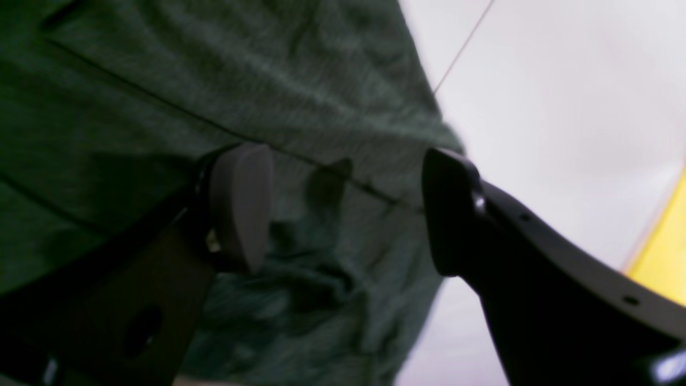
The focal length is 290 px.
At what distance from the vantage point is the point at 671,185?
12.80 inches

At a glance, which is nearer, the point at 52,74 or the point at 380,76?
the point at 52,74

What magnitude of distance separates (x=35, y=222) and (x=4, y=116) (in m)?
0.048

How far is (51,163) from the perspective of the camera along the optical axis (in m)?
0.132

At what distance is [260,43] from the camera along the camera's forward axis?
151 millimetres

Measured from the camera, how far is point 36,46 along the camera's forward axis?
11.9 centimetres

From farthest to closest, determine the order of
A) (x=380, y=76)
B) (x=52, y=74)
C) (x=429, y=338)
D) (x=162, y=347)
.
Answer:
1. (x=429, y=338)
2. (x=380, y=76)
3. (x=52, y=74)
4. (x=162, y=347)

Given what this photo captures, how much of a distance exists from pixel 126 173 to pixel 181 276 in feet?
0.330

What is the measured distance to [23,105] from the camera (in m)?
0.123

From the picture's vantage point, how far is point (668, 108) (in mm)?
282

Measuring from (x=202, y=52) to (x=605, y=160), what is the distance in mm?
341

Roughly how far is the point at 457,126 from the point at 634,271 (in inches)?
13.25

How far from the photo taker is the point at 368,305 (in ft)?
0.726

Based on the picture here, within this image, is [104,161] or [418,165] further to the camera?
[418,165]

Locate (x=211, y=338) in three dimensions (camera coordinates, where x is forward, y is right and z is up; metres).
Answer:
(0.183, -0.082, -0.091)

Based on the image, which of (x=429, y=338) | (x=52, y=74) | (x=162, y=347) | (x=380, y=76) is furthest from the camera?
(x=429, y=338)

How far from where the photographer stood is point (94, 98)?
0.131 meters

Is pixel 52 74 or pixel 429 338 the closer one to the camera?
pixel 52 74

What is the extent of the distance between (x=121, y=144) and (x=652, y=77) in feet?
1.355

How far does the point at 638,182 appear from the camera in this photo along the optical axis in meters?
0.300

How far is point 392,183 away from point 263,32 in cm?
11.6

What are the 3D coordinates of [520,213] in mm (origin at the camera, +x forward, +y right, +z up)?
(72, 44, -5)

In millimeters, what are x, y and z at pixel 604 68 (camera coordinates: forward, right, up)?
(236, 213, 102)
